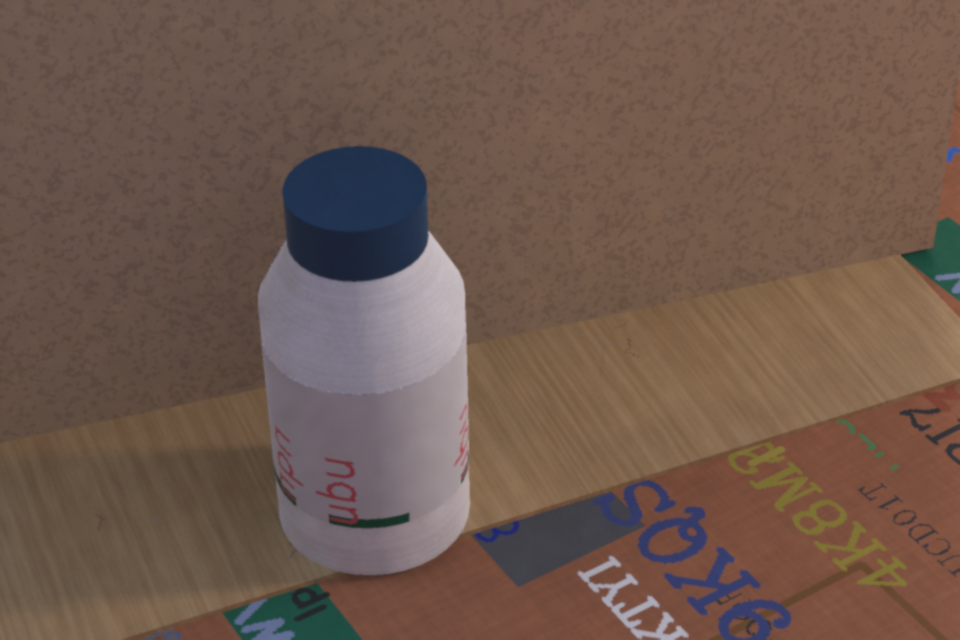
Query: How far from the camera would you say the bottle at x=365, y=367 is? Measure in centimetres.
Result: Its depth is about 45.3 cm.
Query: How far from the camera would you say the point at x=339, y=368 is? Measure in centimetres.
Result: Its depth is about 45.3 cm.
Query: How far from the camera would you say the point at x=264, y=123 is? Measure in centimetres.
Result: Its depth is about 49.4 cm.
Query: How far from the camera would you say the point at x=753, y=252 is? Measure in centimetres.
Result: Its depth is about 56.4 cm.
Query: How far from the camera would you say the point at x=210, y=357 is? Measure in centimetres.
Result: Its depth is about 53.1 cm.
